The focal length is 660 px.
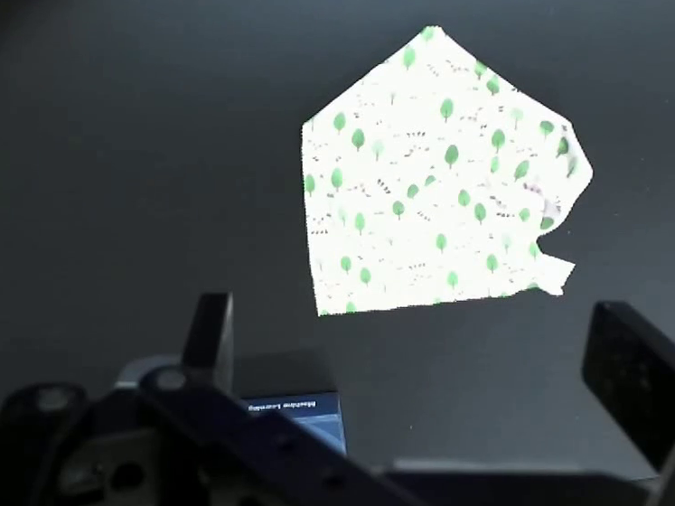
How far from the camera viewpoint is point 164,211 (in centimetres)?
65.0

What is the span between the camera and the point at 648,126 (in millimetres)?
616

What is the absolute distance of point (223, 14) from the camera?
566 millimetres

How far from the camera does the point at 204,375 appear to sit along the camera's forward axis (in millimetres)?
121

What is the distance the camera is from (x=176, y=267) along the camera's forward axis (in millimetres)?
679

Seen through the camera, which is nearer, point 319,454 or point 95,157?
point 319,454

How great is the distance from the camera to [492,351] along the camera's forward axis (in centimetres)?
72.8

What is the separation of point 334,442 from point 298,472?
0.673 meters

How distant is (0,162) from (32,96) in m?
0.079

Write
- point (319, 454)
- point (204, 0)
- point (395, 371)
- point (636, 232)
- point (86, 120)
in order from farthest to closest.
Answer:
point (395, 371) → point (636, 232) → point (86, 120) → point (204, 0) → point (319, 454)

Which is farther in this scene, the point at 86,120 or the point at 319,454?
the point at 86,120

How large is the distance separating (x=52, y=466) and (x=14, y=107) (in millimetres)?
598

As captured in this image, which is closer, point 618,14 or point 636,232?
point 618,14

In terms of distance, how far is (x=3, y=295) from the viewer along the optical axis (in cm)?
69.4

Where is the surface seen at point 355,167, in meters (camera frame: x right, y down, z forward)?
(0.016, -0.081, 0.629)

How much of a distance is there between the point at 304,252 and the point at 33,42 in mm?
319

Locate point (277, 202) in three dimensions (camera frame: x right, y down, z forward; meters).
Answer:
(-0.059, -0.049, 0.647)

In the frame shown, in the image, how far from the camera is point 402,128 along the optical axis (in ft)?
2.009

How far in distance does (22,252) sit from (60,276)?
46 millimetres

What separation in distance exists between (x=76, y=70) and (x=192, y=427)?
22.22 inches

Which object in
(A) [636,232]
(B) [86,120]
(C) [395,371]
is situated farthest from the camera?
(C) [395,371]

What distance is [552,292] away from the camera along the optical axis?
2.272 feet

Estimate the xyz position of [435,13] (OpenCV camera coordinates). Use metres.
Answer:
(0.082, -0.204, 0.569)
